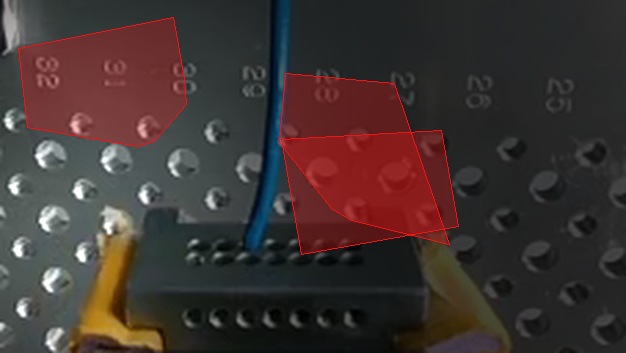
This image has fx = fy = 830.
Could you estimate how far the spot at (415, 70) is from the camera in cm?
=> ~22.2 cm
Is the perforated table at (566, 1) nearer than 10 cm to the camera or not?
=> No
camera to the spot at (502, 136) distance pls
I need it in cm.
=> ~22.5 cm
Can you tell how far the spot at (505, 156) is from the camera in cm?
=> ~22.7 cm
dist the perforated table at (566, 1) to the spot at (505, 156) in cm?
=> ~4.3 cm
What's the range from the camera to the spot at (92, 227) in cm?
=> ~24.4 cm
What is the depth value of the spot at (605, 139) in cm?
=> ~22.2 cm
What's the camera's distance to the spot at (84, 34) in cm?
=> ~22.7 cm
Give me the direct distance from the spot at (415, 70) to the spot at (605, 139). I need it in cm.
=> ~5.2 cm
